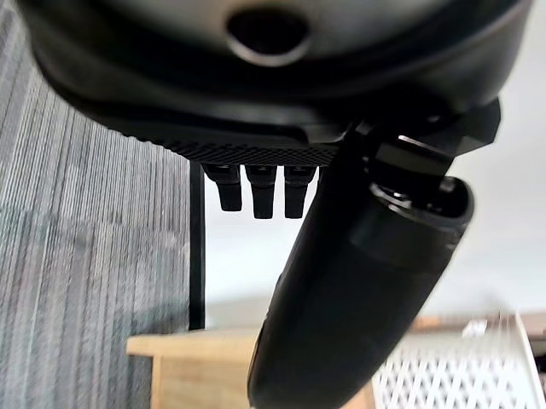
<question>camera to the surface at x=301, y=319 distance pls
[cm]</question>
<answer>Approximately 8 centimetres</answer>
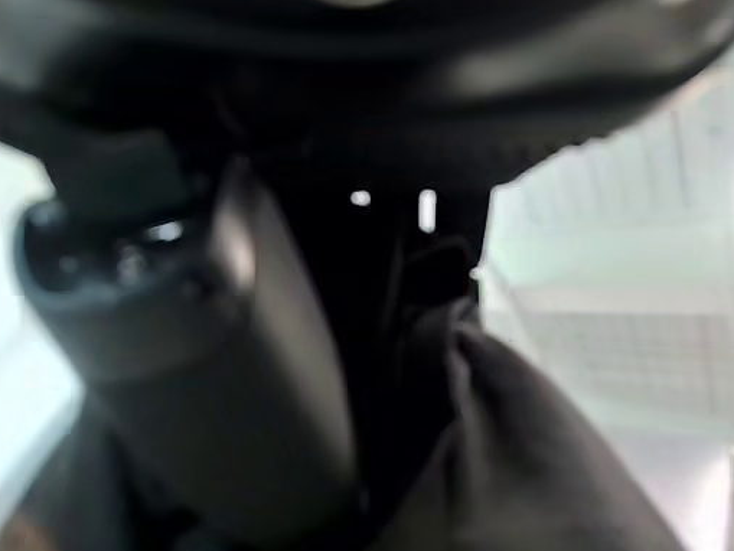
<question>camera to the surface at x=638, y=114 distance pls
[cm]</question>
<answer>Approximately 6 centimetres</answer>
